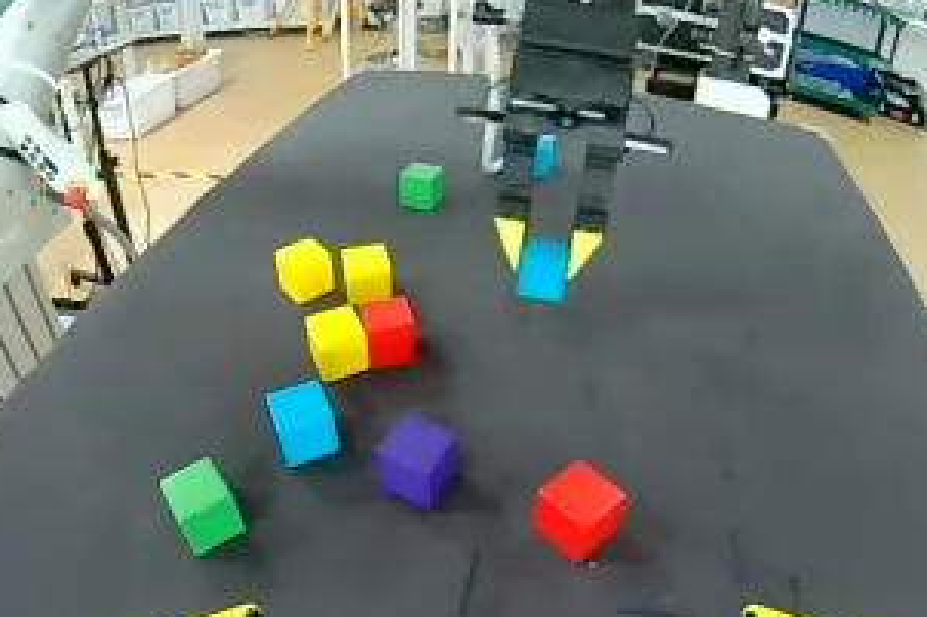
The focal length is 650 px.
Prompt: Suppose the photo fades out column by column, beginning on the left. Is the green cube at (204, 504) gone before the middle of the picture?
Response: yes

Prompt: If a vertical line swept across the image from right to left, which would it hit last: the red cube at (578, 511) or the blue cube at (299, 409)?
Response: the blue cube

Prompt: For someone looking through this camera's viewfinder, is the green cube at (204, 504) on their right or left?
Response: left

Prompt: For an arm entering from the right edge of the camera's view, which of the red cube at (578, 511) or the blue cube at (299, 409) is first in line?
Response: the red cube

